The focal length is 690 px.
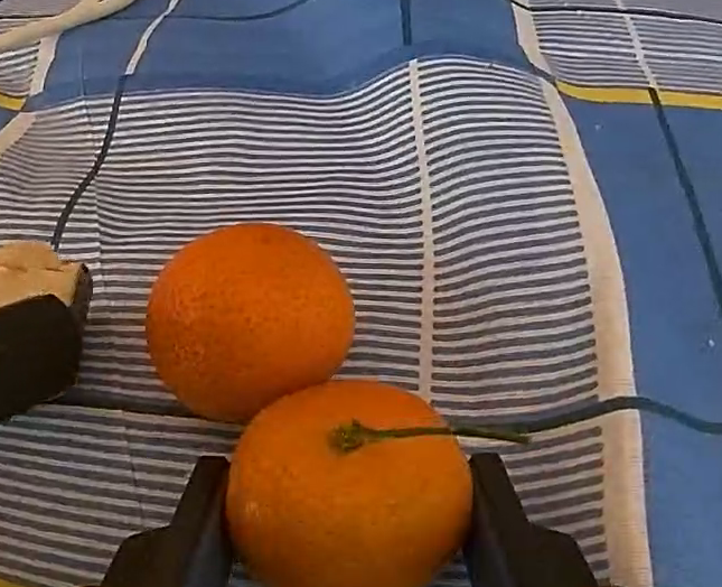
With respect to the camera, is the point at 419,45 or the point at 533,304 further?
the point at 419,45

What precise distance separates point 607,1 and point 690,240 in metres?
0.12

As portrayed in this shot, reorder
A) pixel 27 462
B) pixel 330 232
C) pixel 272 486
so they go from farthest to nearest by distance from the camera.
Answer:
pixel 330 232, pixel 27 462, pixel 272 486

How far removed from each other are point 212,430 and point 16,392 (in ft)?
0.14

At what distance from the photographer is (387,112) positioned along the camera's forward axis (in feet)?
0.59

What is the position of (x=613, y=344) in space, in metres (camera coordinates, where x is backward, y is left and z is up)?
(-0.133, -0.051, -0.010)

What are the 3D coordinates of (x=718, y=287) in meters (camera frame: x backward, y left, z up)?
(-0.145, -0.083, 0.001)

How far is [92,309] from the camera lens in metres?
0.15

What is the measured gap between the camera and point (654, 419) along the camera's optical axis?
125 mm

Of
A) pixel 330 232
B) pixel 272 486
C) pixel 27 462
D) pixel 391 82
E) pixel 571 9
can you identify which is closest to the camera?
pixel 272 486

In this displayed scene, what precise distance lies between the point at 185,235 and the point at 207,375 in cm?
5.8

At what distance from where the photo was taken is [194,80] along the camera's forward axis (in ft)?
0.67

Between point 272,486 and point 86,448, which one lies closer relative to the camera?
point 272,486

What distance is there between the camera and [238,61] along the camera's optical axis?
0.682 ft

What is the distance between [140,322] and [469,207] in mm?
80

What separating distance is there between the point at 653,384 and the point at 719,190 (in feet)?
0.22

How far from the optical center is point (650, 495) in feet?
0.38

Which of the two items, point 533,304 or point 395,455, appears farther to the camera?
point 533,304

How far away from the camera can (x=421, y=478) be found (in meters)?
0.10

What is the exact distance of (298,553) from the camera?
0.307ft

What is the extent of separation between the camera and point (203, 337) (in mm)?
115

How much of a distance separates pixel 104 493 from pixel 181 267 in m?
0.05

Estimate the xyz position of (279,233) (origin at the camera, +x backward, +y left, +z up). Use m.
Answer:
(-0.124, 0.015, 0.011)
